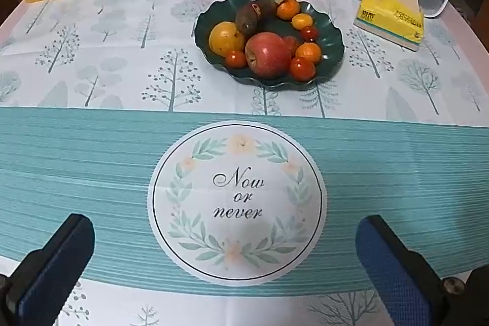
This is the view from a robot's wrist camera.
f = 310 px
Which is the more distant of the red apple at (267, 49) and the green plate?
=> the green plate
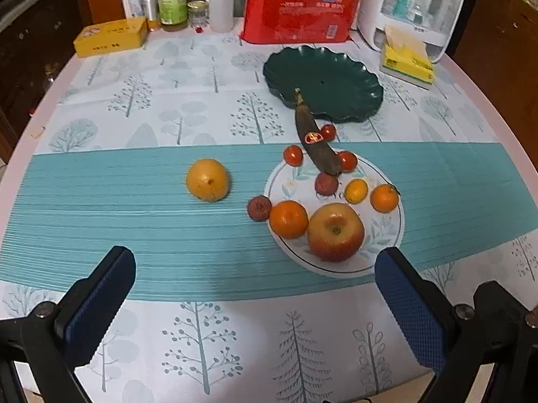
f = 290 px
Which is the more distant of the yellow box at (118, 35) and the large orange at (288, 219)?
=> the yellow box
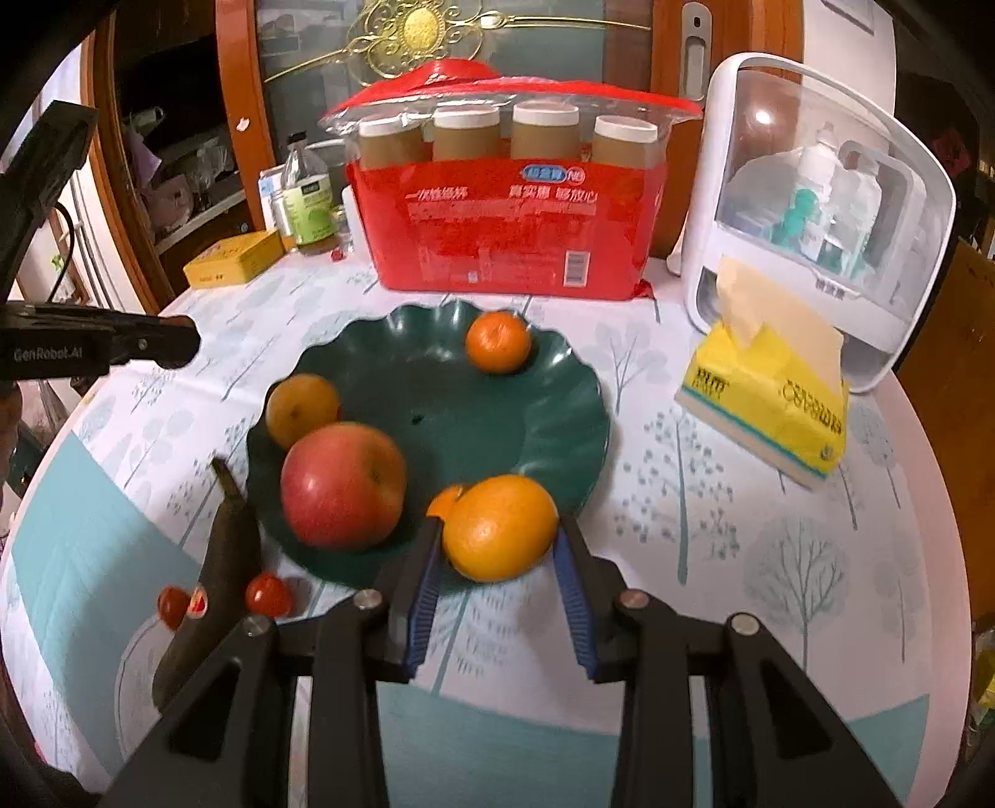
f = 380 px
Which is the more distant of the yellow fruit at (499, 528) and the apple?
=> the apple
